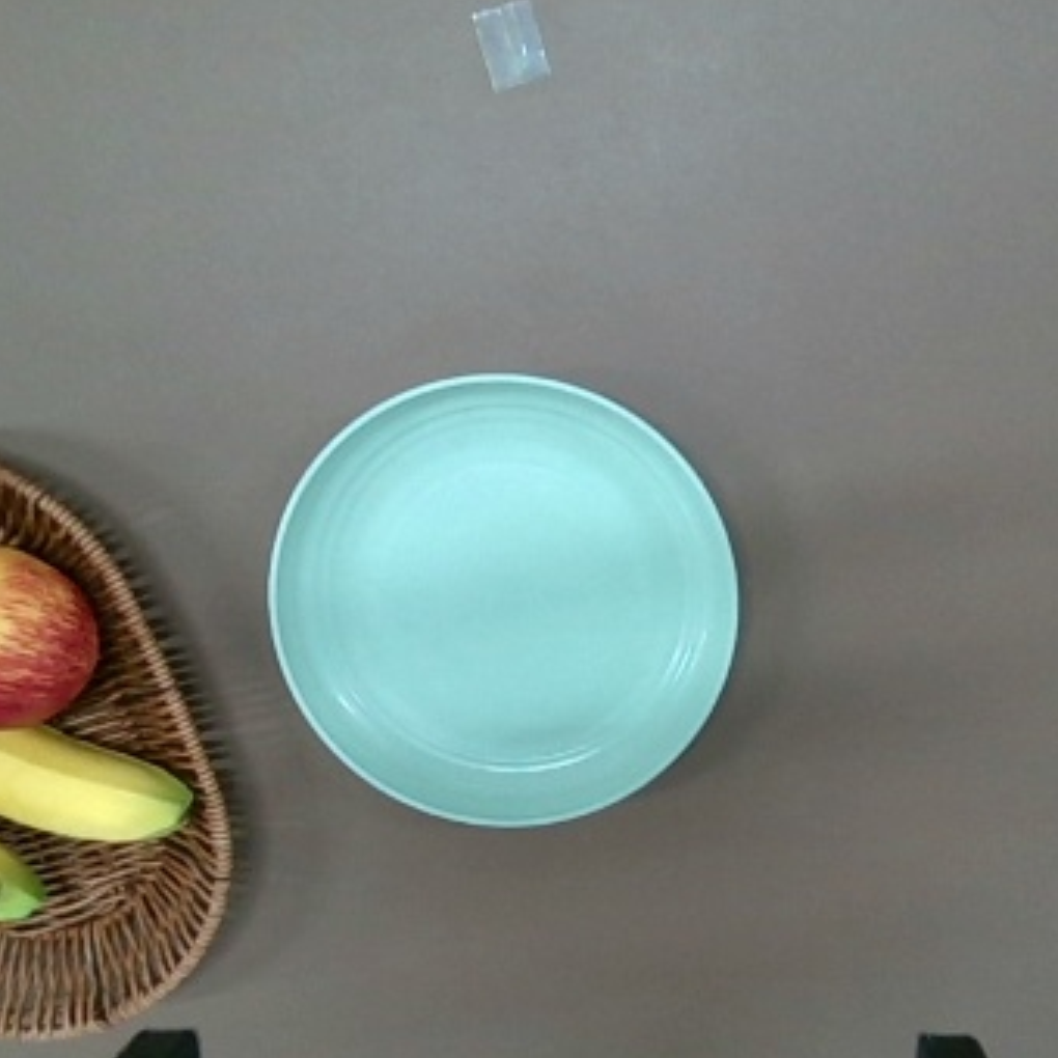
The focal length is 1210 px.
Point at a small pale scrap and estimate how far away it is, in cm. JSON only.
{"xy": [511, 48], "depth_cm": 47.3}
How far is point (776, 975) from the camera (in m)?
0.575
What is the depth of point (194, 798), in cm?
52.2
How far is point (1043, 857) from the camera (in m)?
0.559
